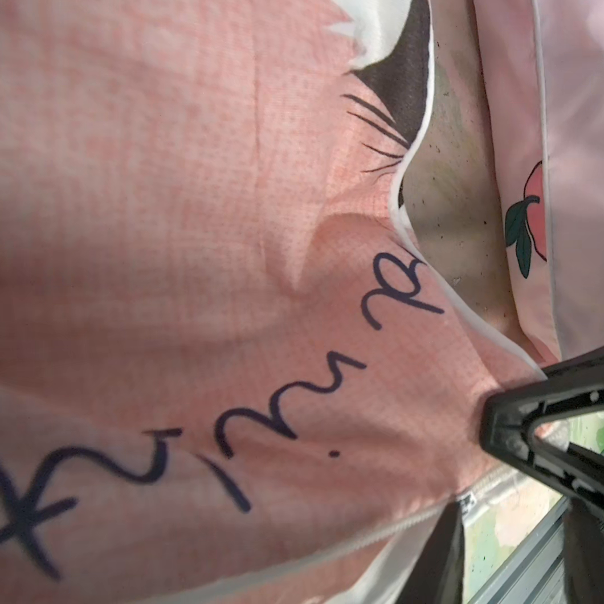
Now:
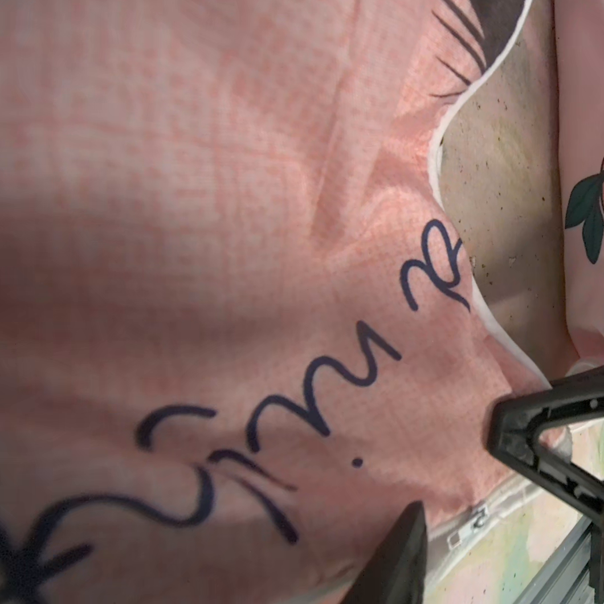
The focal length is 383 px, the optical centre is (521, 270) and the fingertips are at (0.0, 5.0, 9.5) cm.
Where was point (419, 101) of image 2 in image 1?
[354, 177]
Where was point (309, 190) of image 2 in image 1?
[255, 262]
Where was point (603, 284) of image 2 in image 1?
[537, 296]
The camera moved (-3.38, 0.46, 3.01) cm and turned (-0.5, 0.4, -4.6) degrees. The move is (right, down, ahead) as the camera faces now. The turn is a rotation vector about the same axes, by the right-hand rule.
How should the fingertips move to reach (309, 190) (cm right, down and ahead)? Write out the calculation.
Same point in image 1: (255, 262)
Lens distortion: small
Corrected for the turn = (255, 262) rotated by (0.5, -0.4, 4.6) degrees = (253, 237)
Parallax in x = 253 - 309 = -56 px
Pixels from centre = 253 - 521 = -268 px
Depth = (focal length * move right - pixels from centre * move ahead) / parallax = (383 * (-3.38) - (-268) * 3.01) / (-56) = (-1294.54 - (-806.68)) / (-56) = -487.86 / (-56) = 8.7 cm
Right of the camera = (x - centre x) * depth / focal length = (309 - 521) * 8.7 / 383 = -4.8 cm
Down from the camera = (y - centre y) * depth / focal length = (190 - 270) * 8.7 / 383 = -1.8 cm
Offset = (right, down, depth) - fingertips = (-4.8, -1.8, 8.7) - (0.0, 5.0, 9.5) = (-4.8, -6.8, -0.8) cm
Between the fingers? no
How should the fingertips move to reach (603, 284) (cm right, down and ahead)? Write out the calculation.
Same point in image 1: (537, 296)
Lens distortion: small
Corrected for the turn = (537, 296) rotated by (0.5, -0.4, 4.6) degrees = (532, 294)
Parallax in x = 532 - 603 = -71 px
Pixels from centre = 532 - 521 = 11 px
Depth = (focal length * move right - pixels from centre * move ahead) / parallax = (383 * (-3.38) - 11 * 3.01) / (-71) = (-1294.54 - 33.11) / (-71) = -1327.65 / (-71) = 18.7 cm
Right of the camera = (x - centre x) * depth / focal length = (603 - 521) * 18.7 / 383 = 4.0 cm
Down from the camera = (y - centre y) * depth / focal length = (284 - 270) * 18.7 / 383 = 0.7 cm
Offset = (right, down, depth) - fingertips = (4.0, 0.7, 18.7) - (0.0, 5.0, 9.5) = (4.0, -4.3, 9.2) cm
Between the fingers? no
